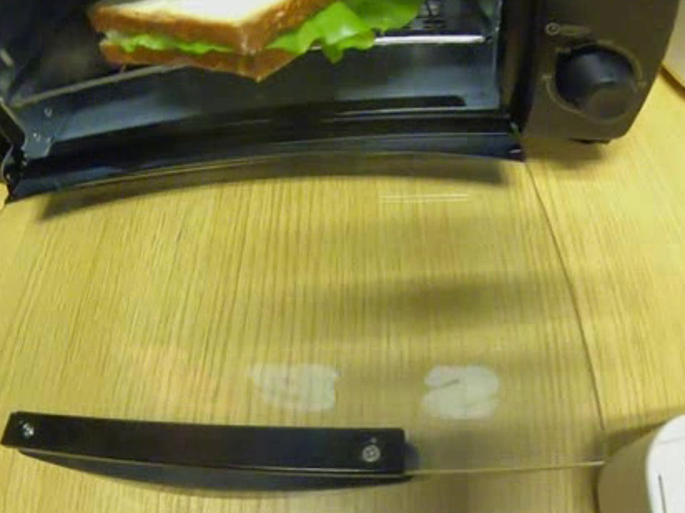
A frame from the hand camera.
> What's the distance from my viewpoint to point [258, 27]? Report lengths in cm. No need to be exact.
The camera is 17 cm from point [258, 27].
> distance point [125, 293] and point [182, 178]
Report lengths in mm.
Close to 77 mm.
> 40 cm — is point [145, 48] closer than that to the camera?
yes
